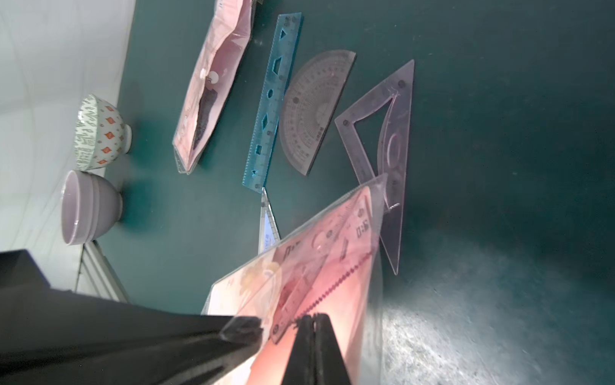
(1) What's the depth of the smoky half-round protractor at pixel (314,108) in this frame?
Solution: 0.221 m
(2) Tell me how far into the scene the translucent blue ruler at pixel (274,100) sits, measured from the camera.
Solution: 0.249 m
(3) If you measured from the camera, would pixel (367,108) or pixel (521,333) be closer?
Solution: pixel (521,333)
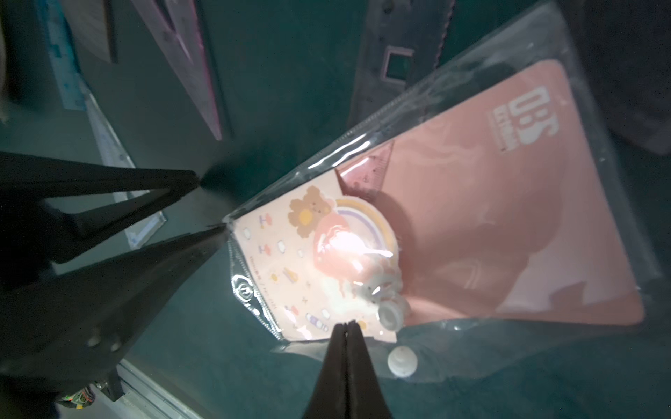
(4) What's the depth of the ruler at pixel (374,170) in this frame?
Solution: 0.105 m
(5) Tell me how far into the scene pixel (506,156) sits, measured from the camera.
Solution: 0.085 m
(6) If you measured from the camera, would pixel (69,14) or pixel (316,390) be closer?
Solution: pixel (316,390)
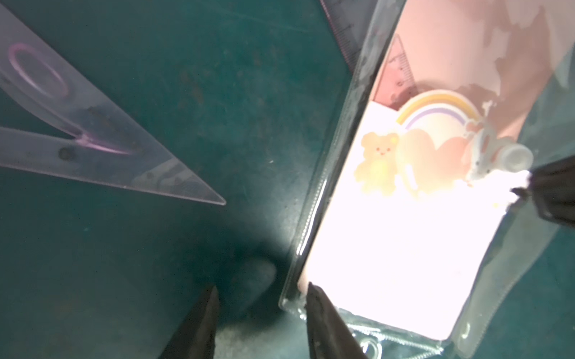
(7) What's the depth of the loose set square at pixel (34,105) in this frame?
Solution: 0.072 m
(8) Tell me how far into the scene pixel (206,66) sits, measured from the camera.
Solution: 0.085 m
(9) If you measured from the camera, would pixel (526,120) or pixel (25,276) be closer?
Solution: pixel (25,276)
